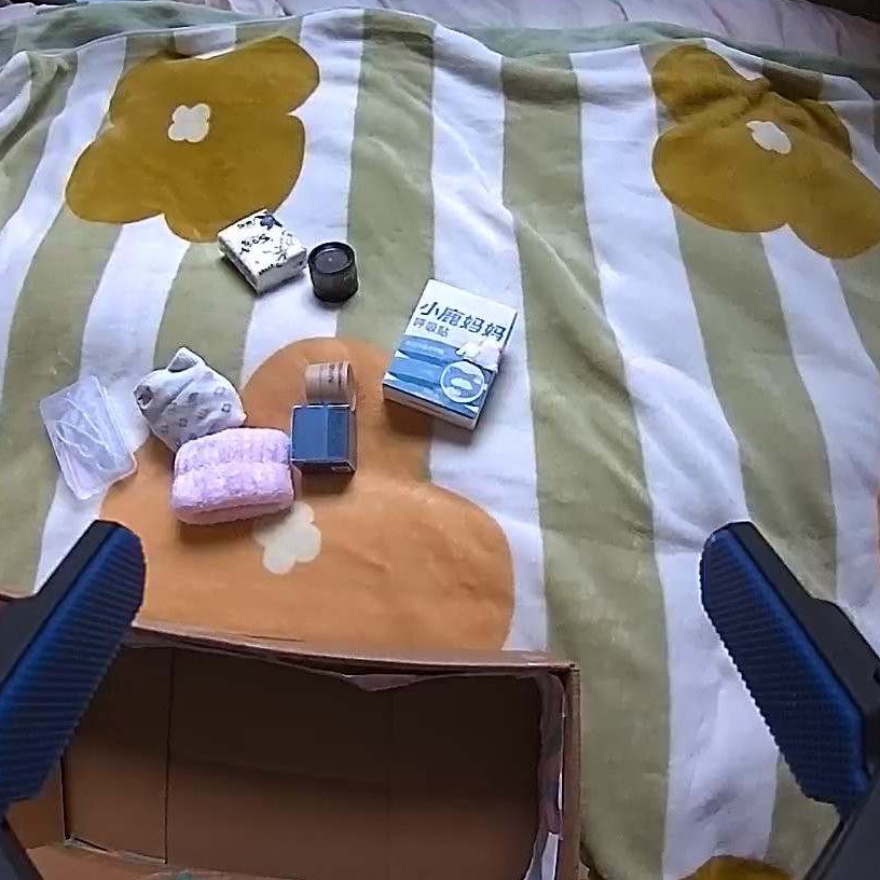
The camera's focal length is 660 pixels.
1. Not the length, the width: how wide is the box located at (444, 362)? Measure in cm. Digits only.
6.8
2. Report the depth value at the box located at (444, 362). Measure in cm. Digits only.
43.5
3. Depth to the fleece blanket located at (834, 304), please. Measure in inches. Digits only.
17.8
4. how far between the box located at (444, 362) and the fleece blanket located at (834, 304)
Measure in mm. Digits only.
318
